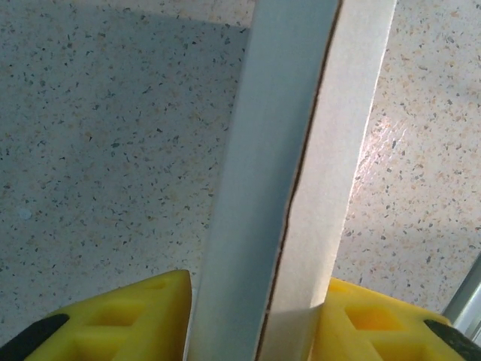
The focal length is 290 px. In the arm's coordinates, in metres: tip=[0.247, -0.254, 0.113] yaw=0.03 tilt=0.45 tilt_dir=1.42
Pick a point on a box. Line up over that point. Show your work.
Box: at (301, 150)
Where the gripper would land: (244, 287)
Error right in the image ≈ 0.009 m
Error up in the image ≈ 0.041 m
Image right, in the arm's axes = (cos(yaw), sin(yaw)) = (cos(0.03), sin(0.03)) = (1.000, 0.030)
Image up, in the arm's axes = (-sin(yaw), cos(yaw)) = (-0.030, 1.000)
Move = error right × image right + error up × image up = 0.009 × (1.000, 0.030) + 0.041 × (-0.030, 1.000) = (0.008, 0.041) m
Target = tip + move = (0.247, -0.254) + (0.008, 0.041) = (0.255, -0.213) m
Distance to move = √(0.008² + 0.041²) = 0.042 m
Already lined up (within 0.02 m)? 0.042 ≥ 0.02, so no
